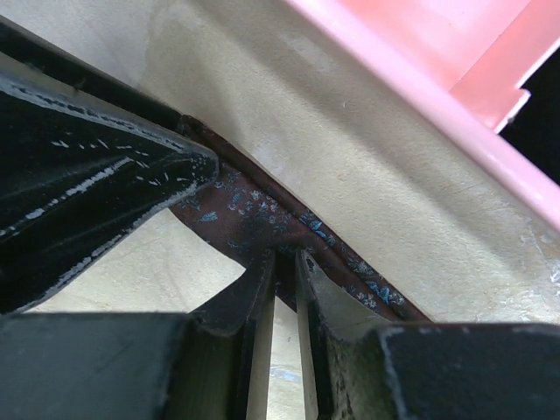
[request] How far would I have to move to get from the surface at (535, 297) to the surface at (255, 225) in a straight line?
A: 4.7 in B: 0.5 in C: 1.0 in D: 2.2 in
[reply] A
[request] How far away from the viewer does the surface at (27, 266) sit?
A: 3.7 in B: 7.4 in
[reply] A
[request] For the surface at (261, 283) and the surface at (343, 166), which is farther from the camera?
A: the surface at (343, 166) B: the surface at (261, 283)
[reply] A
